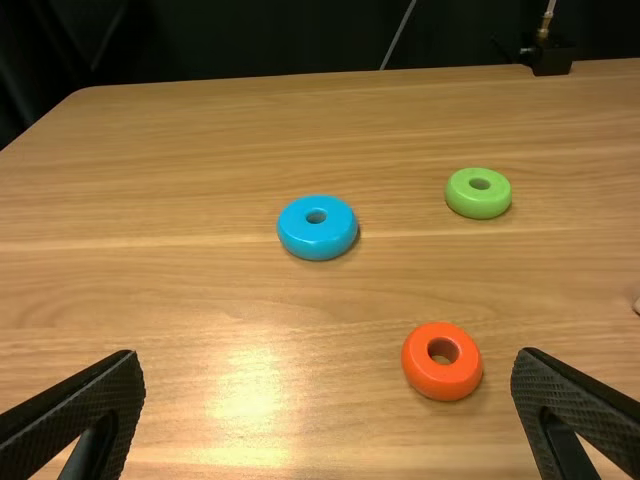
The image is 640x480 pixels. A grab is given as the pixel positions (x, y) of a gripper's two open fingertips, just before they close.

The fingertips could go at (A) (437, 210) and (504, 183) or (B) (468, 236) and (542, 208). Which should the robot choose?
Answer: A

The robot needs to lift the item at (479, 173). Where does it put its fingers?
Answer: [[432, 190], [523, 208]]

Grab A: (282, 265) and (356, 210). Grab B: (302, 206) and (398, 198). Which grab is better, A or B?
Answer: A

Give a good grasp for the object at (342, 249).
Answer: [[265, 238], [369, 228]]

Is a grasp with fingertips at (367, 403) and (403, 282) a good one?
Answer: No

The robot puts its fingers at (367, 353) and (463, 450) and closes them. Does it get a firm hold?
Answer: No

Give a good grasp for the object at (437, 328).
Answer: [[384, 348], [499, 390]]

